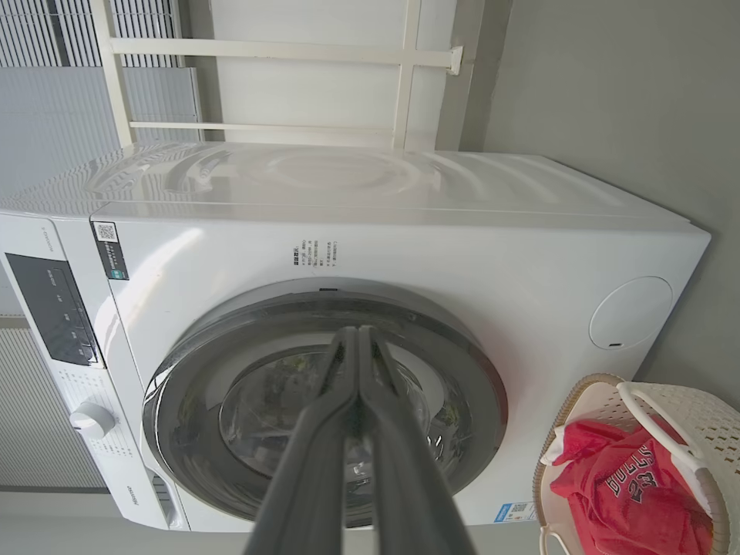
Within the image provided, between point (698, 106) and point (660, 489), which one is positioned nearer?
point (660, 489)

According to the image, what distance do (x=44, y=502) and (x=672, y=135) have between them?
2.42 meters

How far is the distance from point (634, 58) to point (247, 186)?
552 millimetres

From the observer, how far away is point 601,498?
36.5 centimetres

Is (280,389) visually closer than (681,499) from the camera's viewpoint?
No

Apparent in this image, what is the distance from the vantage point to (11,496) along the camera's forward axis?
1538mm

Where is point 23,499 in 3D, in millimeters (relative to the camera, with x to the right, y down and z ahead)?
(-1556, 1003, 1536)

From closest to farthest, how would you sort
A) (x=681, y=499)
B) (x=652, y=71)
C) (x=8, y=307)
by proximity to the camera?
(x=681, y=499) < (x=652, y=71) < (x=8, y=307)

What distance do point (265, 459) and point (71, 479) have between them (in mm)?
1642

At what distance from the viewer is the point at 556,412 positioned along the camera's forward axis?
52.0cm

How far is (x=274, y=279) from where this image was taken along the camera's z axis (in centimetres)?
38.6

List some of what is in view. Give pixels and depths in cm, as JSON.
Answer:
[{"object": "red clothes", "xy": [623, 493], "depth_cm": 35.5}, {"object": "washing machine", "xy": [394, 238], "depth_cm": 37.4}]

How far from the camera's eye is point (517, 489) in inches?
24.15

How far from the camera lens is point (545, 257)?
0.40m

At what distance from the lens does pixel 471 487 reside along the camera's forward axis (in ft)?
1.96

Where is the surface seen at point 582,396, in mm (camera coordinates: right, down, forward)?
(253, 142, 457)

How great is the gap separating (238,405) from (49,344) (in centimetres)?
23.7

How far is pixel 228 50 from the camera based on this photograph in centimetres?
89.7
